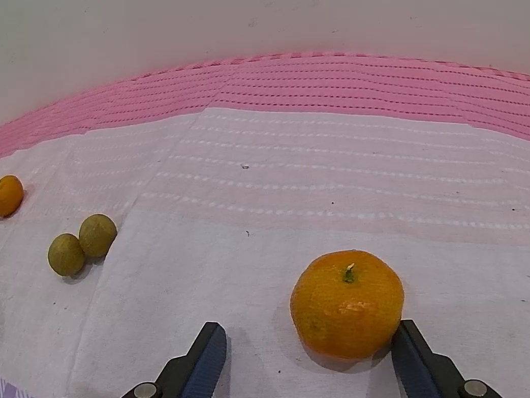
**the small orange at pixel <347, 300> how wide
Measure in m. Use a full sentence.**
The physical width of the small orange at pixel <347, 300> comes out to 0.039 meters.

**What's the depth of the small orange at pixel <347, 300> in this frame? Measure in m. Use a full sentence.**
The depth of the small orange at pixel <347, 300> is 0.100 meters.

